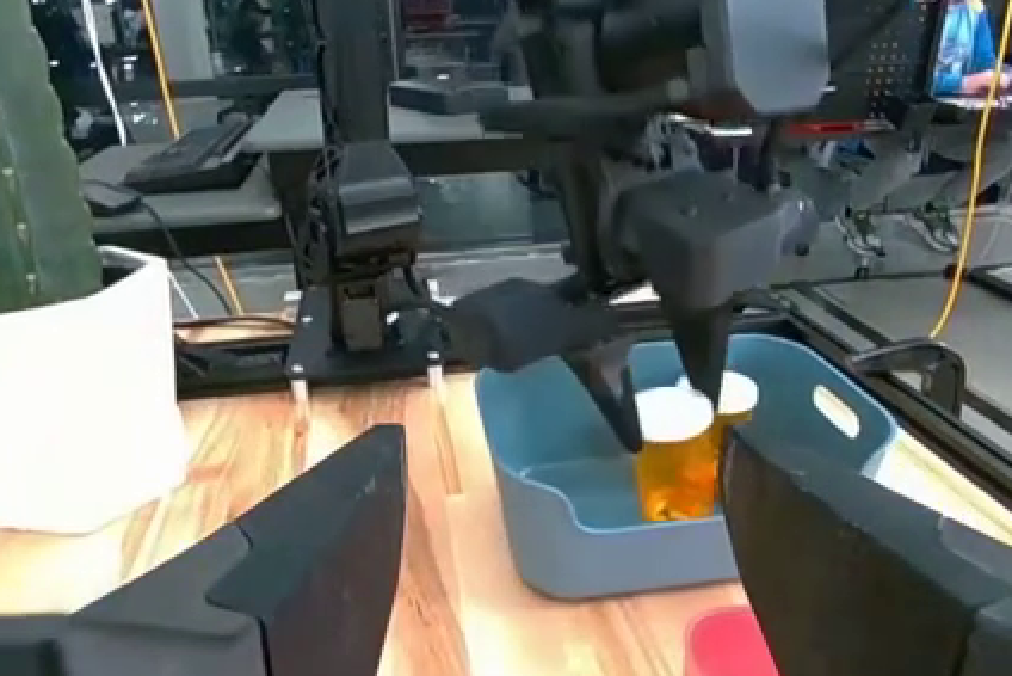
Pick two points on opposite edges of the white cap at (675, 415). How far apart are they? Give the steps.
Real size ≈ 3.9 cm
Edges: (638, 415), (712, 415)
Size in the image = 712 - 638 = 74 px
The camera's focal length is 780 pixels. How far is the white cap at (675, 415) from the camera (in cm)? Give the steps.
Distance from the camera = focal length * real size / size in the image = 780 * 3.9 / 74 = 41.1 cm
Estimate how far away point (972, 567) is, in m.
0.06
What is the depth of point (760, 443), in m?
0.10
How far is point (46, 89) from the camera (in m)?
0.44
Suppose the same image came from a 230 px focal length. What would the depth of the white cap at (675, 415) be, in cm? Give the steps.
Distance from the camera = focal length * real size / size in the image = 230 * 3.9 / 74 = 12.1 cm
